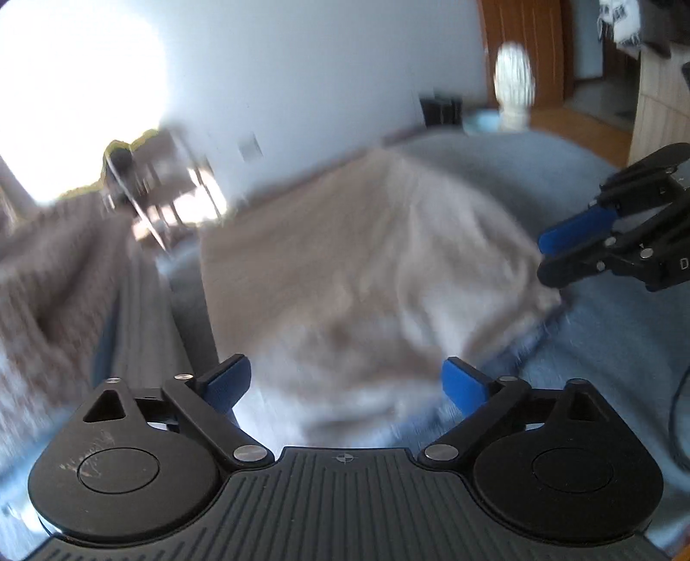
| camera depth of the spot at pixel (557, 175) (meters) | 0.318 |
| more distant: the spot at pixel (517, 31) or the spot at pixel (105, 224) | spot at pixel (517, 31) |
| depth reading for the spot at pixel (228, 376) (meters) | 0.114 |
| camera proximity the spot at pixel (347, 511) vs the spot at pixel (141, 407) | spot at pixel (347, 511) |
| est. distance the spot at pixel (517, 31) to the spot at pixel (347, 511) (meters) | 2.240 |
| the spot at pixel (197, 85) depth value (meters) | 1.016 |
| measured distance the spot at pixel (197, 85) to the spot at pixel (557, 175) (meters) | 1.288 |
| straight-line distance the spot at pixel (141, 407) to the spot at pixel (228, 376) (meters) | 0.040 |
